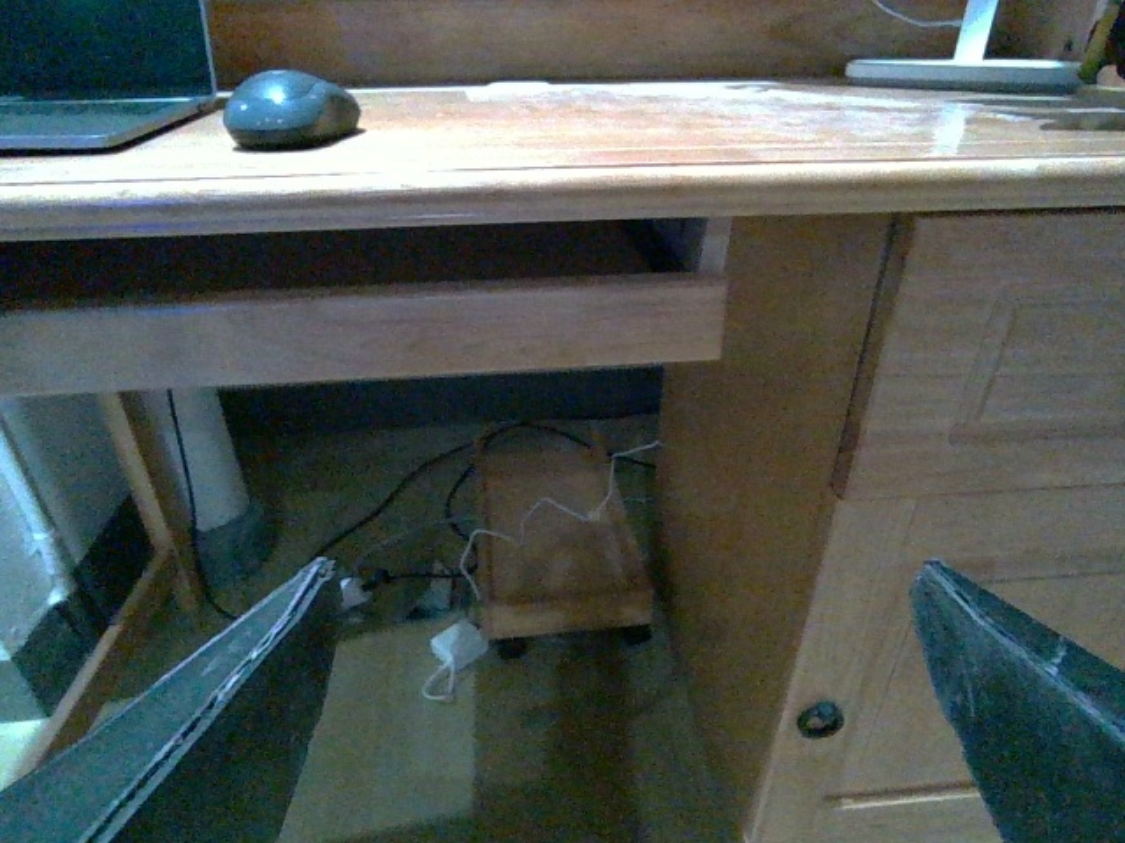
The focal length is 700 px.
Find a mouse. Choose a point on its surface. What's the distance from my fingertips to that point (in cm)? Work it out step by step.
Where the fingertips would meet: pixel (617, 587), depth ≈ 10.0 cm
Mouse: pixel (283, 109), depth ≈ 37.9 cm
Forward = object depth − fingertip depth = 37.9 − 10.0 = 27.9 cm
Right of the fingertips ≈ -16.0 cm
Down from the fingertips ≈ -19.7 cm
Distance = √(forward² + right² + down²) = √(27.9² + (-16.0)² + (-19.7)²) = 37.7 cm
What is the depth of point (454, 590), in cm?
118.2
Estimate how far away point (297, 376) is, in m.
0.369
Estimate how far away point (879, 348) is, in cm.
41.9
